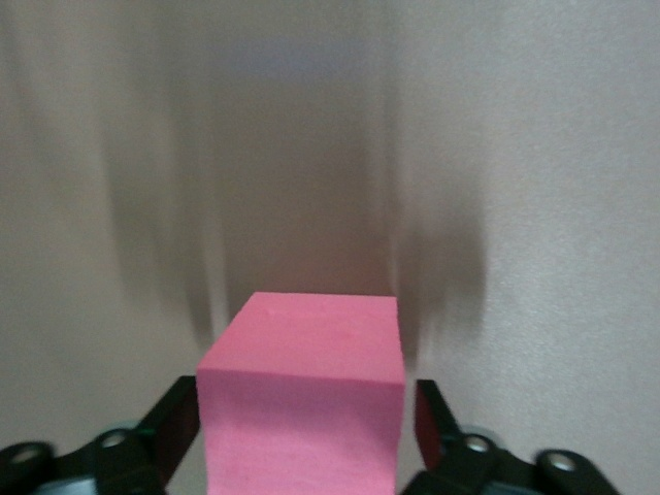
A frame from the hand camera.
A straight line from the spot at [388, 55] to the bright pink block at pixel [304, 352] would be 103 millimeters long.
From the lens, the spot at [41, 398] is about 217 millimeters away.
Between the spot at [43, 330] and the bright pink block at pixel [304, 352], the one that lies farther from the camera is the spot at [43, 330].
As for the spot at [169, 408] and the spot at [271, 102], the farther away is the spot at [271, 102].
